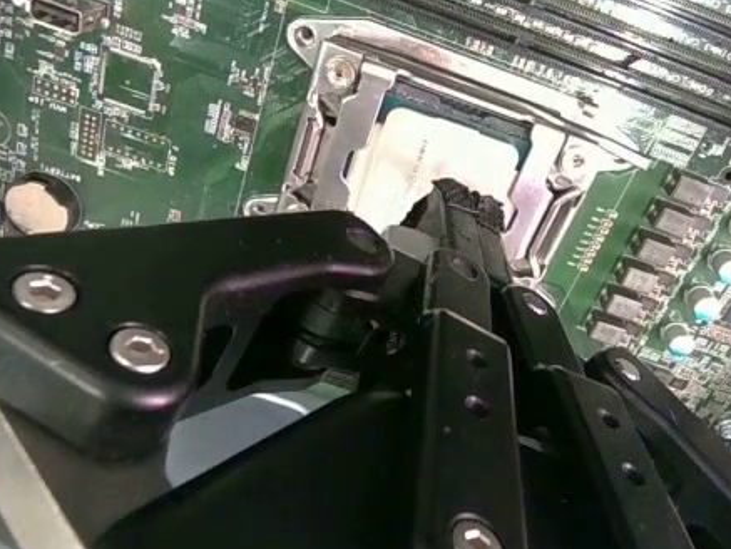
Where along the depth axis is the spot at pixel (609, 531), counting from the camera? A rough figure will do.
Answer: 7 cm.
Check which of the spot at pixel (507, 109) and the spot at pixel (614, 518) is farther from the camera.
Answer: The spot at pixel (507, 109).
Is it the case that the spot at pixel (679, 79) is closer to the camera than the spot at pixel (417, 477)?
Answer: No.
